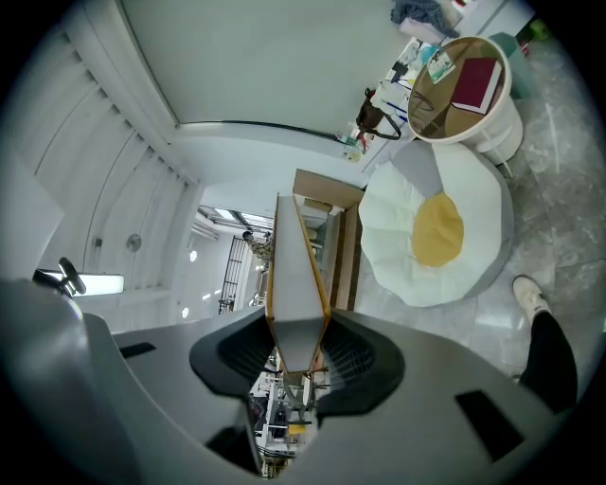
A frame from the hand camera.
Looking through the camera, the point at (395,226) is about 3.1 ft away.
From the viewpoint of this photo, the point at (253,170) is 6.9 ft away.
The depth of the point at (315,193) exceeds that of the point at (362,168) by 2.7 ft.
From the viewpoint of this photo, the point at (233,178) is 7.7 ft away.
The camera sees the point at (310,173) at a depth of 6.6 ft.
The camera sees the point at (231,152) at a depth of 5.7 ft.
The estimated distance from the point at (231,152) to the point at (395,226) is 7.2 ft.
